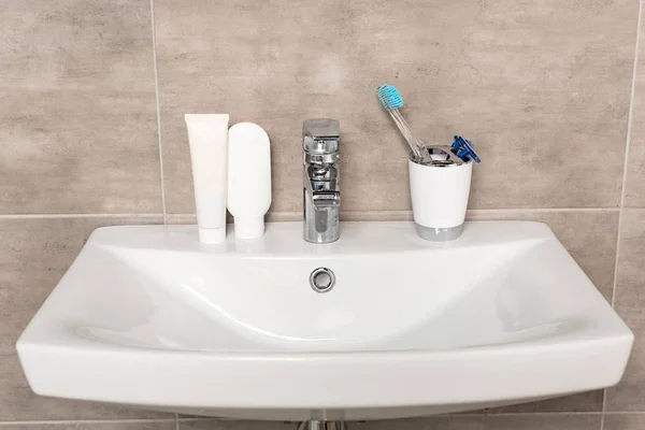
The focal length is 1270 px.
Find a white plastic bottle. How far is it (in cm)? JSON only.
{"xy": [209, 173], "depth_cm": 155.4}
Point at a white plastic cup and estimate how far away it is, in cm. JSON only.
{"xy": [440, 199], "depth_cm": 155.7}
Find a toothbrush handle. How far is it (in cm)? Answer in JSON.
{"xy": [410, 135], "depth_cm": 157.9}
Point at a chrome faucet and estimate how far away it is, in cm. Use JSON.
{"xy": [321, 180], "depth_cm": 154.6}
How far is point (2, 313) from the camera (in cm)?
169.9
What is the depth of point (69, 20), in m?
1.575
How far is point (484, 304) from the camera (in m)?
1.534
